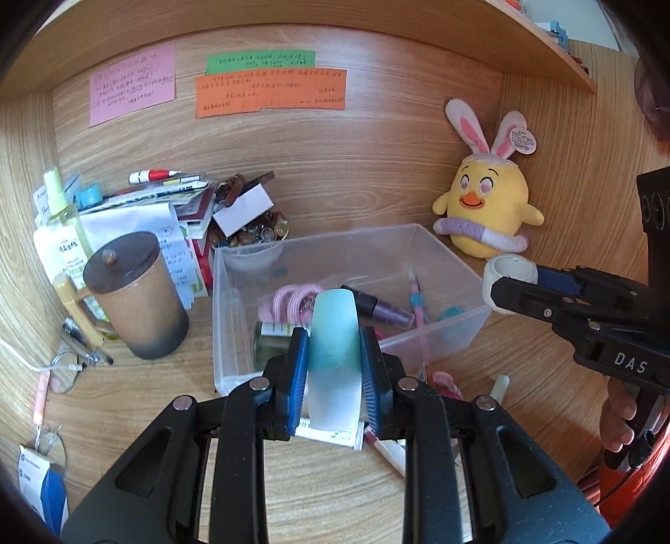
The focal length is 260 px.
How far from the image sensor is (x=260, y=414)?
0.226 feet

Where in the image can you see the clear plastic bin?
[443,335]

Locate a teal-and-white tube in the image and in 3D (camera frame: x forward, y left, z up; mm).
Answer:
(335, 355), at (108, 0, -37)

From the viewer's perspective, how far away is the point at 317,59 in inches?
10.32

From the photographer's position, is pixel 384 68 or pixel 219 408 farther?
pixel 384 68

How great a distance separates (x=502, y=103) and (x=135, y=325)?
2.155ft

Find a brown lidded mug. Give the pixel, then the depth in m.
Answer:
(134,293), 0.171 m

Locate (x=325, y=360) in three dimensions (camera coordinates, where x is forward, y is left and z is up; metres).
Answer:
(0.107, 0.004, -0.039)

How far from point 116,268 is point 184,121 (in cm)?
22.4

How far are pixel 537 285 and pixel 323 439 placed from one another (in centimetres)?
18.6

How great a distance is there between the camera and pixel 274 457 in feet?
0.533

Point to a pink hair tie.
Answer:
[288,299]

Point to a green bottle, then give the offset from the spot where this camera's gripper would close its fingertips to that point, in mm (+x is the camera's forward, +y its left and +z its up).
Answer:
(272, 339), offset (43, 43, -14)

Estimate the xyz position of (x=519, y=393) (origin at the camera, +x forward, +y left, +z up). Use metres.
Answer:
(0.202, -0.200, -0.133)

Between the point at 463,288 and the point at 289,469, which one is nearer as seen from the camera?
the point at 289,469

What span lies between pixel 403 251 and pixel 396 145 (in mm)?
179

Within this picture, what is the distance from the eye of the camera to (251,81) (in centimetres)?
25.9

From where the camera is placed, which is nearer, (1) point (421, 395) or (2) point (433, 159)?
(1) point (421, 395)

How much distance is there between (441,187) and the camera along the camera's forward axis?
17.65 inches

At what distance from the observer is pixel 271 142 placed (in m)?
0.323

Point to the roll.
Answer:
[492,286]

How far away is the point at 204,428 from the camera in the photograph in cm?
6.2

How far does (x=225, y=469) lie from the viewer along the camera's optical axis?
1.64 inches
